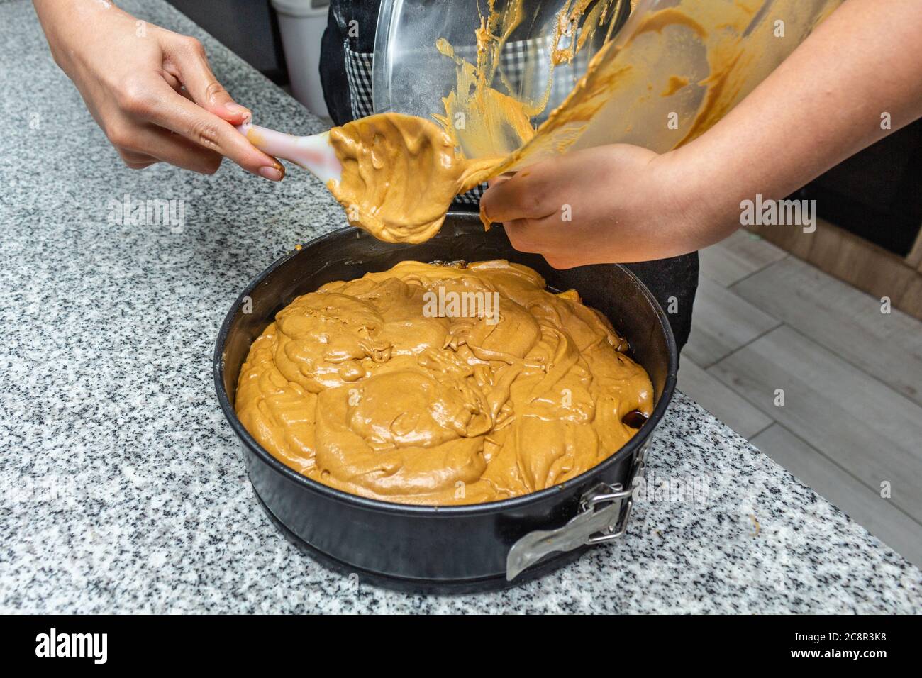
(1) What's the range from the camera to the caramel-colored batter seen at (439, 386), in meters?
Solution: approx. 0.575 m
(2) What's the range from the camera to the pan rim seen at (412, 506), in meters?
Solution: approx. 0.454 m
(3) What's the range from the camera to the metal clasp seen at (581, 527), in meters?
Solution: approx. 0.485 m
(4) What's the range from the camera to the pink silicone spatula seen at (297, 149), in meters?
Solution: approx. 0.579 m
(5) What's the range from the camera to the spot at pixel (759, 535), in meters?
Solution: approx. 0.539 m
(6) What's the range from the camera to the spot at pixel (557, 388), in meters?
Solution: approx. 0.584 m
